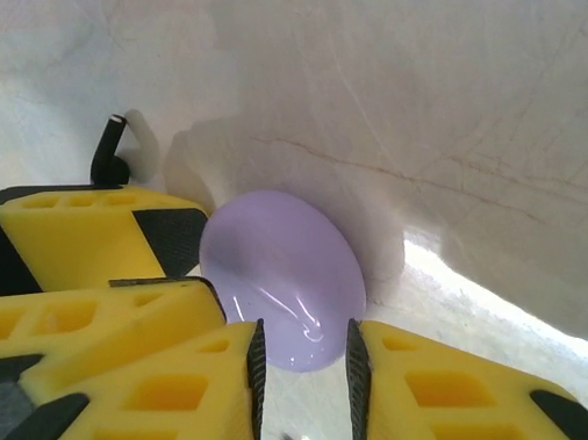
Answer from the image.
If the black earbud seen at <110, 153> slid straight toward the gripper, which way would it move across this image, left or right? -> Right
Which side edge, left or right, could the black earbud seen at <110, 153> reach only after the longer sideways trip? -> Right
